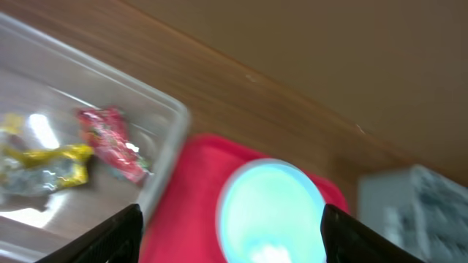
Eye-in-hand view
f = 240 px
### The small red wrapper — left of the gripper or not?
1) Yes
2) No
1

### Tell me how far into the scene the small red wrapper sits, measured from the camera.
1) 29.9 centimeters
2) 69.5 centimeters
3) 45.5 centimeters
1

